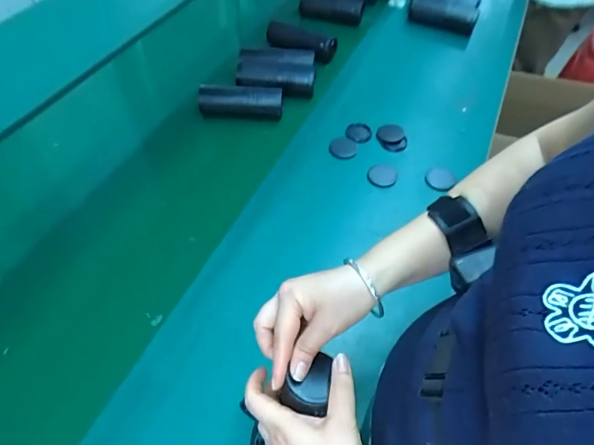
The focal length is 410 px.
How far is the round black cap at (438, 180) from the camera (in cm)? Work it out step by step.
Edges: (424, 179), (456, 179)
Actual span ≈ 5.5 cm
Apparent span = 456 - 424 = 32 px
Distance from the camera = focal length * actual span / apparent span = 410 * 5.5 / 32 = 70.5 cm
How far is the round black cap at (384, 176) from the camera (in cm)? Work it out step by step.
Edges: (366, 176), (397, 176)
Actual span ≈ 5.5 cm
Apparent span = 397 - 366 = 31 px
Distance from the camera = focal length * actual span / apparent span = 410 * 5.5 / 31 = 72.7 cm
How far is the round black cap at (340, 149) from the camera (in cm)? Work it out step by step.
Edges: (328, 148), (356, 148)
Actual span ≈ 5.2 cm
Apparent span = 356 - 328 = 28 px
Distance from the camera = focal length * actual span / apparent span = 410 * 5.2 / 28 = 76.1 cm
